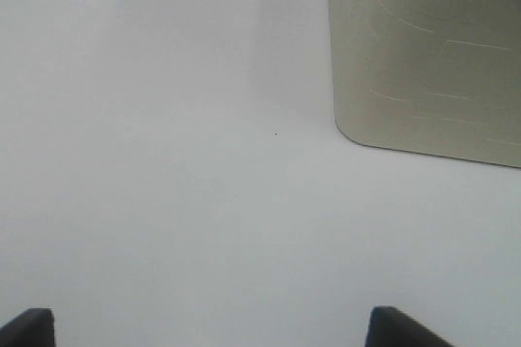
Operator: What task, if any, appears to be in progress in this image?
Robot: No clear task is evident
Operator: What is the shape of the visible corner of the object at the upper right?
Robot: The visible corner is rounded.
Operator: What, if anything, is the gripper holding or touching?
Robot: Nothing visible
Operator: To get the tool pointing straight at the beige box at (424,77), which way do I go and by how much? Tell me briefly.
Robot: Shift 16.0cm right and 4.0cm up.
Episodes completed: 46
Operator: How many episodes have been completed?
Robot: A total of 46 episodes have been completed.
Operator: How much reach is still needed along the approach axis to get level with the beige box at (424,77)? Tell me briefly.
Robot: About 26.2cm along the axis.
